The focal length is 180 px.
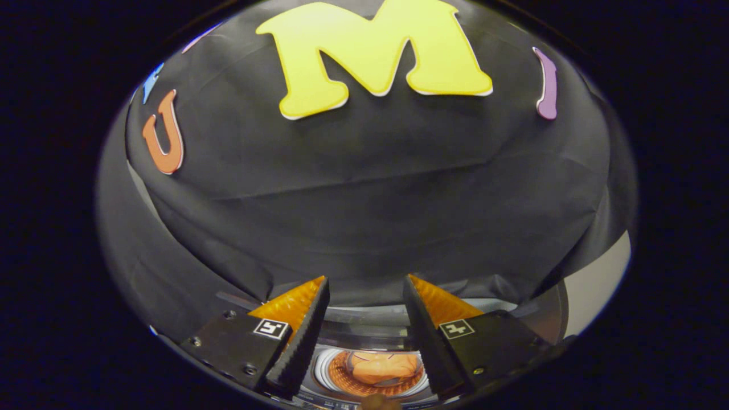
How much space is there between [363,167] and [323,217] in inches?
7.63

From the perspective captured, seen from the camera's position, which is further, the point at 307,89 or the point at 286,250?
the point at 286,250

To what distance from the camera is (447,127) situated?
28.3 centimetres

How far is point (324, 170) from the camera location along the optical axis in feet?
1.181

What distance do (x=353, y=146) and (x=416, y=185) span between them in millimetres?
164

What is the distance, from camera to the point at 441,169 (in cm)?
35.5

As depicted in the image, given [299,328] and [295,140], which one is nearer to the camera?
[299,328]

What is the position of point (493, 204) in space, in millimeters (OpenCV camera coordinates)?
(337, -10, 417)

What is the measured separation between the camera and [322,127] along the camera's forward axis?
0.947 feet

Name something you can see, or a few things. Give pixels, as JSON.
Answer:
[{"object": "washing machine", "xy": [370, 333]}, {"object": "grey curved panel", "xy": [547, 310]}]

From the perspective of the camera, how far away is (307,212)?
1.480 feet

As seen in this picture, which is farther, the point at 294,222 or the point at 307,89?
the point at 294,222

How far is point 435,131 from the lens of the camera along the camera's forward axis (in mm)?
291

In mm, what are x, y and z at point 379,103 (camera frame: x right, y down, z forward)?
(15, -198, 256)

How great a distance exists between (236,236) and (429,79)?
73.5cm

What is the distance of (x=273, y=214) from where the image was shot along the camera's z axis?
46.2cm

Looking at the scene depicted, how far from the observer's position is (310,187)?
39.4 centimetres

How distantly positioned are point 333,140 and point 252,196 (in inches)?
11.30
